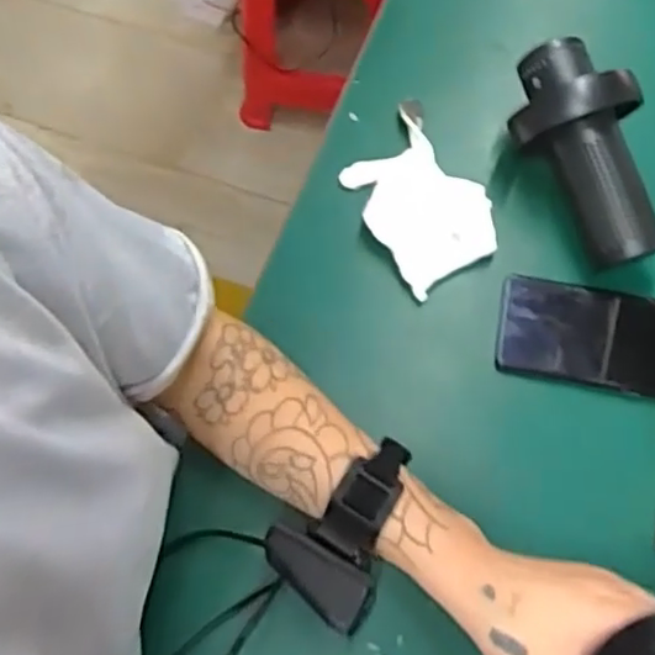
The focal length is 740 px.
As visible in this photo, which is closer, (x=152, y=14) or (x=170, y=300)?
(x=170, y=300)

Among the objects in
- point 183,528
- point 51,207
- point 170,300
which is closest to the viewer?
point 51,207

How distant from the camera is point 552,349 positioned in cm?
51.9

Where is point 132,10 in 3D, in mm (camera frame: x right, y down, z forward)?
(-418, -680, 1526)

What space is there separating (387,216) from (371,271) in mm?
44

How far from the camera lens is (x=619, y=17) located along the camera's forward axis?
0.626 m

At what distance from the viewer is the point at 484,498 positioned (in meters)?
0.487

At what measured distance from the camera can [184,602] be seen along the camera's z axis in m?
0.484

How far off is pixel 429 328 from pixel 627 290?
0.153m

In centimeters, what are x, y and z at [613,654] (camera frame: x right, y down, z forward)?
(14.5, 16.1, 39.0)

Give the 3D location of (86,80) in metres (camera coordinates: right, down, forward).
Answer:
(-0.494, -0.510, 1.494)

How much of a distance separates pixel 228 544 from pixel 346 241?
0.220 meters

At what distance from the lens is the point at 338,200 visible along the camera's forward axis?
0.564 meters

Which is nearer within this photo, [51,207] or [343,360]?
[51,207]

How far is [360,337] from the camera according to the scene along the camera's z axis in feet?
1.748

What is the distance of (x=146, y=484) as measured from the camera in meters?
0.373

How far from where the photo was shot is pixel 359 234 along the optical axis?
0.555 m

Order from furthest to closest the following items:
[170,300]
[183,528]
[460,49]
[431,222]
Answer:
[460,49] > [431,222] > [183,528] > [170,300]

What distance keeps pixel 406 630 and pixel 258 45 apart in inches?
39.61

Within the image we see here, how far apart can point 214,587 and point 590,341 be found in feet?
0.964

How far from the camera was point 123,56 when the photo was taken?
151.4cm

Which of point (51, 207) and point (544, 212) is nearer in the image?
point (51, 207)

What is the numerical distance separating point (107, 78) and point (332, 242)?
3.756ft
